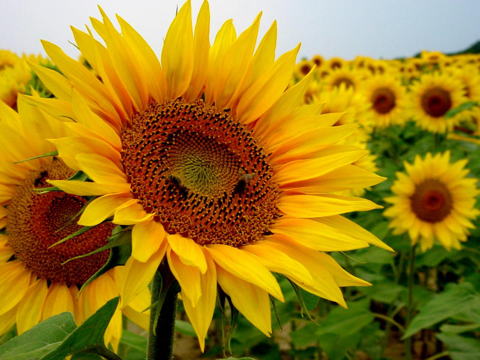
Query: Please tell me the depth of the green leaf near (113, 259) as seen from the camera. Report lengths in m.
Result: Roughly 0.577 m.
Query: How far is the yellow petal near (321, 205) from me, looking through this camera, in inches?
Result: Estimated at 25.7 in.
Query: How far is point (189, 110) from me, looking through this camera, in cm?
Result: Depth: 71.7 cm.
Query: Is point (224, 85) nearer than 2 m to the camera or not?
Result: yes
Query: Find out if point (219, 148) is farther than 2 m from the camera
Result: no
